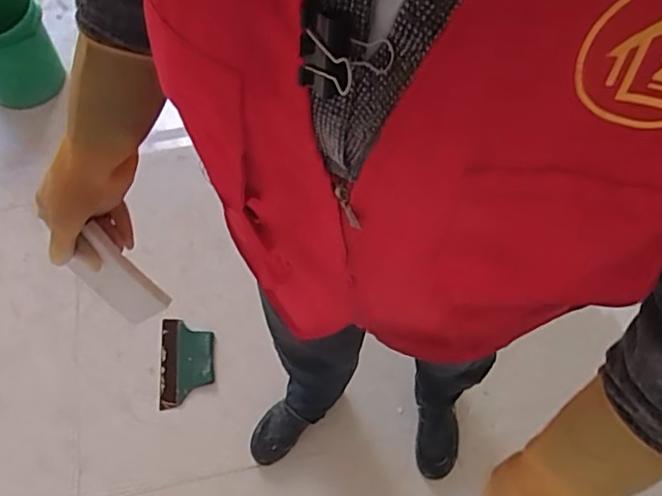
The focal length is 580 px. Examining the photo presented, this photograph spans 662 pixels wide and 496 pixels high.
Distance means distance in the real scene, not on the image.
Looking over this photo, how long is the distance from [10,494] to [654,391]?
1.349 meters

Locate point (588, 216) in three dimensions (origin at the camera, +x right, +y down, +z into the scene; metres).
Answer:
(0.109, -0.014, 0.246)

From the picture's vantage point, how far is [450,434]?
4.134 feet

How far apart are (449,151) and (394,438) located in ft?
3.792

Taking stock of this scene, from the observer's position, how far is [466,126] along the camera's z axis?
0.732 feet

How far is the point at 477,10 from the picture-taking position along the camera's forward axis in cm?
19.8

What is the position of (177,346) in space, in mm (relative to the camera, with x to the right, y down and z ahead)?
(-372, 238, 1392)

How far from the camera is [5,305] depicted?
4.833 feet

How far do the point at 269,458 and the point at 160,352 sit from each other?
37.1 centimetres

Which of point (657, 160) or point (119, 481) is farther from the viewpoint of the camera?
point (119, 481)

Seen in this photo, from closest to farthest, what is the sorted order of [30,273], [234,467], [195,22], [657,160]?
1. [657,160]
2. [195,22]
3. [234,467]
4. [30,273]

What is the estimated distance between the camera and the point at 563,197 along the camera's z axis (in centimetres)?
24.0

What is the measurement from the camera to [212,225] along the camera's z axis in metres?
1.569

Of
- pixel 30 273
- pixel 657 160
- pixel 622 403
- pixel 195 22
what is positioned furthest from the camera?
pixel 30 273

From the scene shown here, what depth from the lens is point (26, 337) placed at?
1.437 metres

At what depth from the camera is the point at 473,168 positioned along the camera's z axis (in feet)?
0.783

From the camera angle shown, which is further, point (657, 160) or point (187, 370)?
point (187, 370)

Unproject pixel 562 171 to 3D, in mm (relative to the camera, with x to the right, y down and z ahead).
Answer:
(92, -30, 230)

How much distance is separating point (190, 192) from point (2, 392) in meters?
0.677

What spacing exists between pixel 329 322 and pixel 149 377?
0.907 meters

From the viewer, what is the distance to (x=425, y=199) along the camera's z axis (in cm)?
26.4

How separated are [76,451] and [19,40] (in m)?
1.112
